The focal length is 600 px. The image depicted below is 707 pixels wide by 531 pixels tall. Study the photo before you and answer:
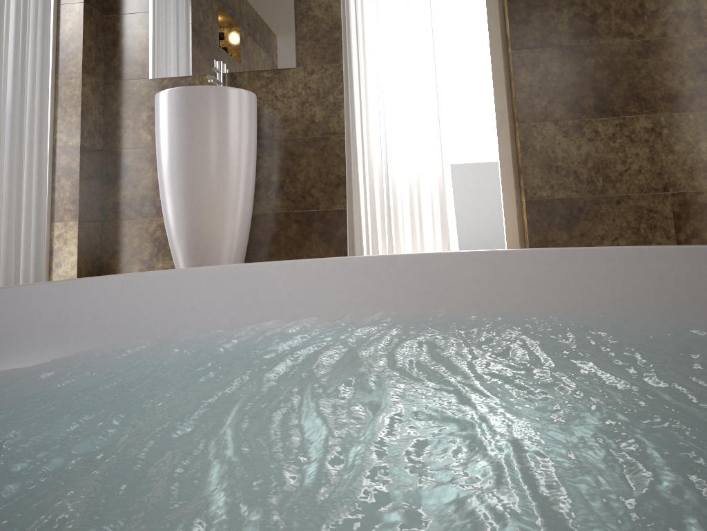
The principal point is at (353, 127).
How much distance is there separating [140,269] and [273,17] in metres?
1.41

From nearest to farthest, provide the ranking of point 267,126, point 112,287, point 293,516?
point 293,516
point 112,287
point 267,126

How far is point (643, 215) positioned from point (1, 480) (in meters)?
2.70

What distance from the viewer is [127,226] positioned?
9.72 feet

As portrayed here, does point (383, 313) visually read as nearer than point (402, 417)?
No

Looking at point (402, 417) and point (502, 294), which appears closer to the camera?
point (402, 417)

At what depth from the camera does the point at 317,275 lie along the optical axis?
1397 mm

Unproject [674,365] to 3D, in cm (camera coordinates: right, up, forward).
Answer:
(44, -32, 81)

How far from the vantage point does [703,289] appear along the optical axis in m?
1.18

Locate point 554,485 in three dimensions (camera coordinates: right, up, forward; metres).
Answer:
(0.15, -0.27, 0.45)

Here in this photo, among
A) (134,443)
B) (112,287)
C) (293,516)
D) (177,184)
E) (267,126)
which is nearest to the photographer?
(293,516)

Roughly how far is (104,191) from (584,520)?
296cm

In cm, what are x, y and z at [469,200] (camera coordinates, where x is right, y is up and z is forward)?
(103, -65, 530)

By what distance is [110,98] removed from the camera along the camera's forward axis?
3.08 meters

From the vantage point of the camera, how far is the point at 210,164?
8.29ft

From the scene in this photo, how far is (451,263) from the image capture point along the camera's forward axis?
1432 millimetres

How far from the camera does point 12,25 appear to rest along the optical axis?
2.37 m

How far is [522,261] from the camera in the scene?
1398 mm

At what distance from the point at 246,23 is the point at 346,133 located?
78 centimetres

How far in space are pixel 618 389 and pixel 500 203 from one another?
184 inches

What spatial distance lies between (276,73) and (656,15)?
1839 millimetres

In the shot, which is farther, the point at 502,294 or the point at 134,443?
the point at 502,294

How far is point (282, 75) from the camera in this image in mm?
2983
